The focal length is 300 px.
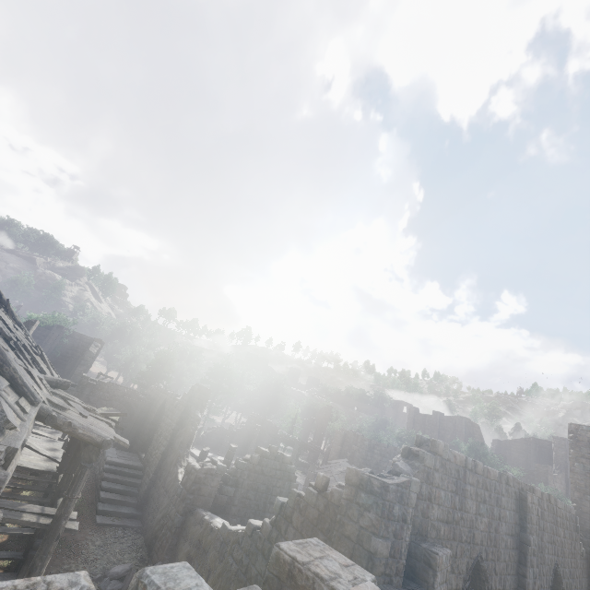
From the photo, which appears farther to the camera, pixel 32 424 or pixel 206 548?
pixel 206 548

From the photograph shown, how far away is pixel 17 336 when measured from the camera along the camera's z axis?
1273 centimetres

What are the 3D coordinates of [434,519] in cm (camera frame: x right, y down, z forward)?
(404, 649, 852)

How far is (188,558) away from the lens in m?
11.8

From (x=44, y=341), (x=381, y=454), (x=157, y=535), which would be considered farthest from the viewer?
(x=44, y=341)

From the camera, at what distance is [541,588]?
490 inches

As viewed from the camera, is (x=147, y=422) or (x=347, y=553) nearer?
(x=347, y=553)

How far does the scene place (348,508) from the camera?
295 inches

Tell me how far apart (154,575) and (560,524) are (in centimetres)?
2078

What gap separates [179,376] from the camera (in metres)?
58.8

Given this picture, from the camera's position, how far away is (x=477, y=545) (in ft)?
32.4

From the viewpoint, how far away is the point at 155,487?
667 inches

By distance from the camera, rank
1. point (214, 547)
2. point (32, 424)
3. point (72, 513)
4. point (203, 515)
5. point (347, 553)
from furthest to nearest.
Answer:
point (203, 515) → point (214, 547) → point (72, 513) → point (32, 424) → point (347, 553)

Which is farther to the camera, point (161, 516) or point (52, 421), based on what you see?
point (161, 516)

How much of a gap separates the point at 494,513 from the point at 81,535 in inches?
693

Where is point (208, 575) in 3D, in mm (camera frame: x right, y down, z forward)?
(-3077, 10021, 10531)

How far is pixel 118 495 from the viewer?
668 inches

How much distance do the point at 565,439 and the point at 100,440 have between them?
168 feet

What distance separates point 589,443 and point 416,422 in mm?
35149

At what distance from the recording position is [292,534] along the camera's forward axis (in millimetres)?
8773

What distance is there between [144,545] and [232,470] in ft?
17.6

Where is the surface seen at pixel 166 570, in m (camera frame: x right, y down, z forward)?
(-1.35, 2.88, 3.09)

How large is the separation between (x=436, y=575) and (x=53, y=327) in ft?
150
